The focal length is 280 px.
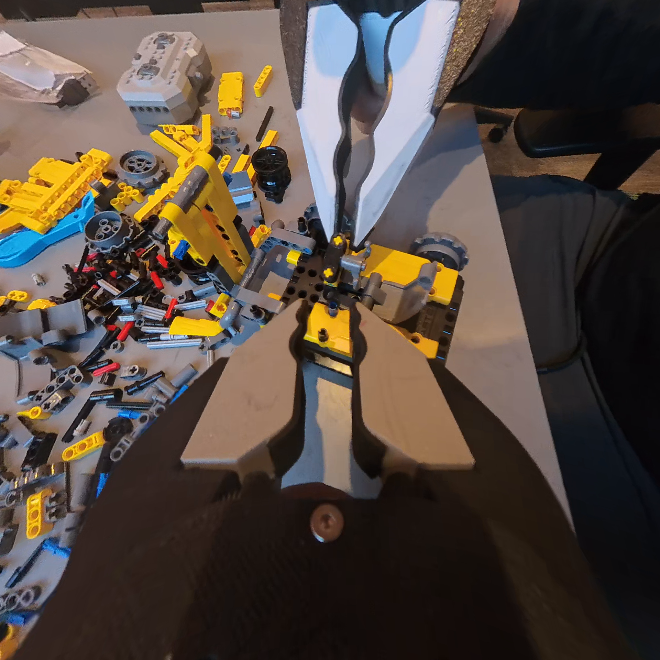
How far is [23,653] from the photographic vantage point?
0.040m

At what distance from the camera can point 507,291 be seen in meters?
0.202

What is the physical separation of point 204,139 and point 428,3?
221 millimetres

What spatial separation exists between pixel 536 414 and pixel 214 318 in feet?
0.736

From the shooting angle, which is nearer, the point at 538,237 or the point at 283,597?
the point at 283,597

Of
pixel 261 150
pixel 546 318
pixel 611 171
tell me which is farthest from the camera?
pixel 611 171

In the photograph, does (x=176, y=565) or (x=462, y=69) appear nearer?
(x=176, y=565)

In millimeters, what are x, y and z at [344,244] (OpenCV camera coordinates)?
(7, -43, 140)

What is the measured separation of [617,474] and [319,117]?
1.145 feet

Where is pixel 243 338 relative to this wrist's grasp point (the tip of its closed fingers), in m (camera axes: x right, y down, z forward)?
(-0.062, 0.021, 0.046)

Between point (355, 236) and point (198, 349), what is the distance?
132 millimetres

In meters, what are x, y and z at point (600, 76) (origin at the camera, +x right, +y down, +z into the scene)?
(0.216, -0.202, 0.221)

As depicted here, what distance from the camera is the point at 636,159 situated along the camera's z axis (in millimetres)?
354

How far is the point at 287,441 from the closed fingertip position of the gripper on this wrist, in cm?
9.4

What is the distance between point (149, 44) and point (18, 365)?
0.315 metres

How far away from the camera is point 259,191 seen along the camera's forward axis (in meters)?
0.247

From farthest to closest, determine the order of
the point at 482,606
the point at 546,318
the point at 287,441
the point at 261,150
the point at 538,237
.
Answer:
the point at 538,237 > the point at 546,318 > the point at 261,150 > the point at 287,441 > the point at 482,606

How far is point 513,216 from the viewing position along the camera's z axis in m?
0.329

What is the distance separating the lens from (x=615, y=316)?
24.5cm

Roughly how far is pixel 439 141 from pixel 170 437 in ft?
1.022

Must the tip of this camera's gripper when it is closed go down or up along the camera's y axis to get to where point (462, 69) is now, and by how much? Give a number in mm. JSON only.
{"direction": "up", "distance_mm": 93}

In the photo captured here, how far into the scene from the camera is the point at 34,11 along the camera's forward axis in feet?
1.438

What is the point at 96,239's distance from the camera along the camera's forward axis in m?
0.221

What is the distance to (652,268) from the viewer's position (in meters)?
0.226

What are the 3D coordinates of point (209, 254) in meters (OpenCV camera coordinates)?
(-0.067, -0.042, 0.155)

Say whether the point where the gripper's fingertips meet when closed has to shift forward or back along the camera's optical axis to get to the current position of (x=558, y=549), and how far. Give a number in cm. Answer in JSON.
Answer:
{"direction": "back", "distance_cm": 10.2}

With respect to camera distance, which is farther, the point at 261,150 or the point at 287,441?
the point at 261,150
